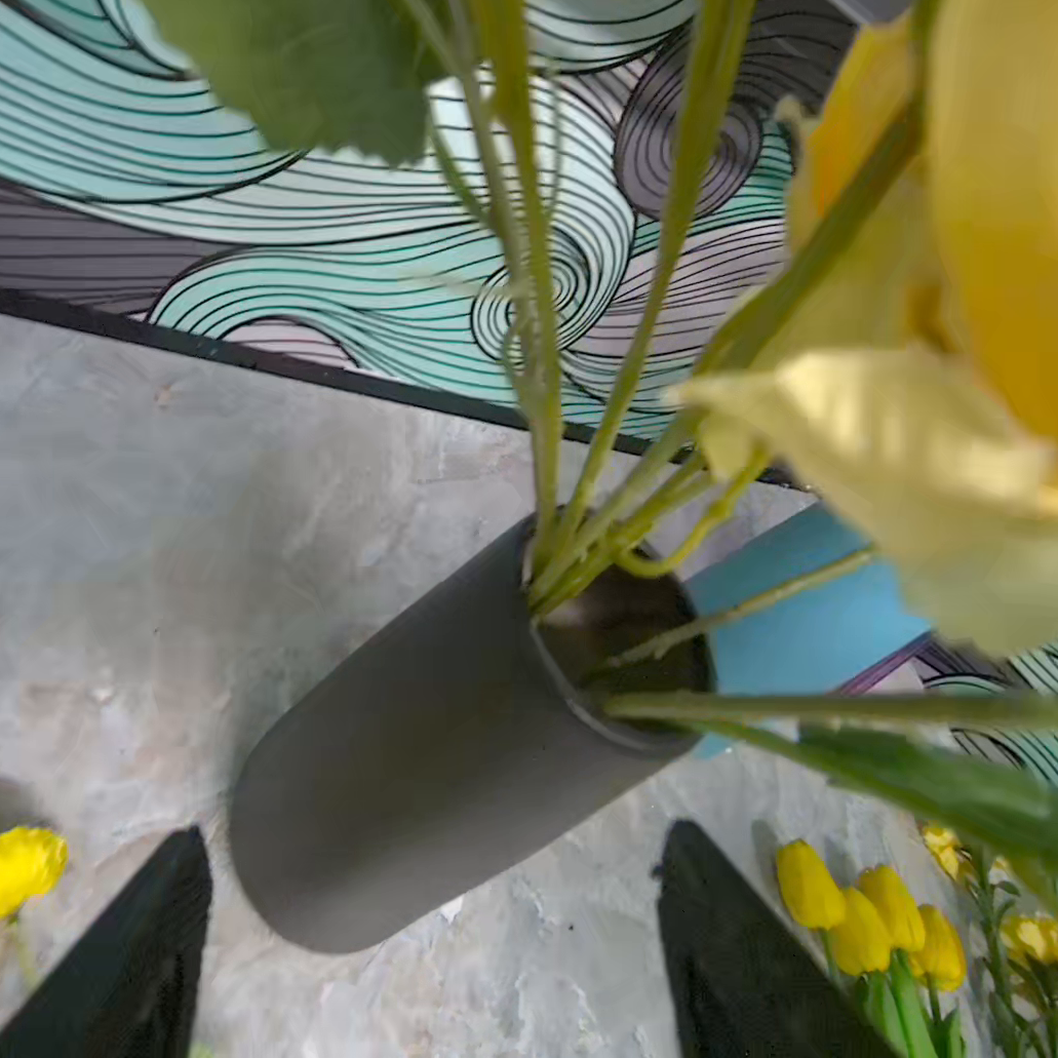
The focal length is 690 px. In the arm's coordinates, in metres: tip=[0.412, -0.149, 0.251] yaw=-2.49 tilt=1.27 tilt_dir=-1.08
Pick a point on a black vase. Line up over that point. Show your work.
Black vase: pixel (449, 752)
Going straight down, the gripper lands at: (135, 1041)
Error right in the image ≈ 0.043 m
Error up in the image ≈ 0.046 m
Image right, in the arm's axes = (cos(yaw), sin(yaw)) = (cos(-2.49), sin(-2.49)) = (-0.795, -0.606)
Image up, in the arm's axes = (-sin(yaw), cos(yaw)) = (0.606, -0.795)
Move = error right · image right + error up · image up = 0.043 · (-0.795, -0.606) + 0.046 · (0.606, -0.795) = (-0.006, -0.063) m
Goal = tip + move = (0.412, -0.149) + (-0.006, -0.063) = (0.406, -0.212) m
Distance to move = √((-0.006)² + (-0.063)²) = 0.063 m
Lined up before the move (within 0.02 m)? 0.063 ≥ 0.02, so no
